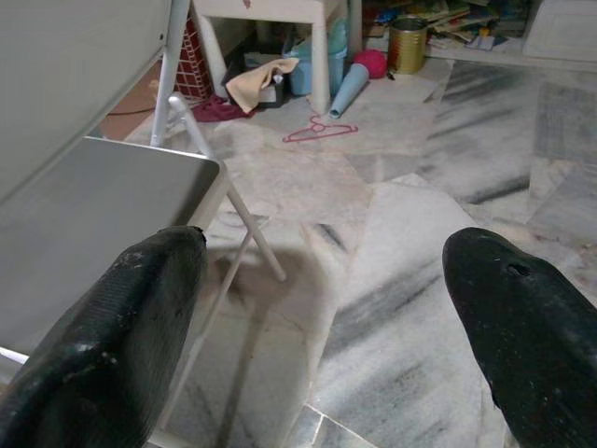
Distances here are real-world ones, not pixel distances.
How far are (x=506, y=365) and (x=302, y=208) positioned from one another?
99.8 centimetres

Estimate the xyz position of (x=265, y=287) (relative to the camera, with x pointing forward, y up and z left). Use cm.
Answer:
(91.1, -15.4, 8.7)

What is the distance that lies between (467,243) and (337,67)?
1365 millimetres

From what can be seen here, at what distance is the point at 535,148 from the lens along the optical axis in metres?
1.153

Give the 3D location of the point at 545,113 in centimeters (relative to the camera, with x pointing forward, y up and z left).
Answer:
(126.1, 36.5, -80.8)

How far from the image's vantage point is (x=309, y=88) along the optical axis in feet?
4.554

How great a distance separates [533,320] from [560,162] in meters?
1.275

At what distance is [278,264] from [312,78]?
71.9 cm

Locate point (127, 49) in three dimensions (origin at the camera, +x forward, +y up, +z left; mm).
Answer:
(405, 186, 186)

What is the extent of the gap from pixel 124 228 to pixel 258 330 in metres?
0.428

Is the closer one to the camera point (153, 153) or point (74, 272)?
point (74, 272)

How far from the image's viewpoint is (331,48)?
4.188ft

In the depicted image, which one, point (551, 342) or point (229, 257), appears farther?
point (229, 257)

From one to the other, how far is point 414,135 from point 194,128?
0.838 m

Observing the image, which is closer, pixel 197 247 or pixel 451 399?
pixel 197 247

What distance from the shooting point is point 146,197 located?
1.816 ft

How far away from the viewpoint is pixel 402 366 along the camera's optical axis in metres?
0.770

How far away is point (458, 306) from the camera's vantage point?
3.68 inches

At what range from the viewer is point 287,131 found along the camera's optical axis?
4.292 feet

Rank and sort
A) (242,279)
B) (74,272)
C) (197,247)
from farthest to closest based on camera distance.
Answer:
(242,279) > (74,272) > (197,247)

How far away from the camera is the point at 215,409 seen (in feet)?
2.455

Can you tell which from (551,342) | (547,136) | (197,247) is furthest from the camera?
(547,136)

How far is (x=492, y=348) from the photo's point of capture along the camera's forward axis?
0.077m
